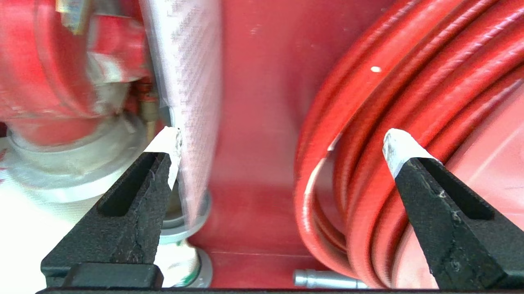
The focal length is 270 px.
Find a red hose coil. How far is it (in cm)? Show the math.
Location: (421, 80)
Edge pixels: (332, 73), (453, 151)
Size in the image = √((453 − 332)² + (151 − 73)²) = 144 px
True size ≈ 9.8 cm
Distance = focal length × true size ÷ size in the image = 270 × 9.8 ÷ 144 = 18.4 cm
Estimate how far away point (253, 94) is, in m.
0.286
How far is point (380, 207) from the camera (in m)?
0.193
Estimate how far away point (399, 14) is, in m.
0.171
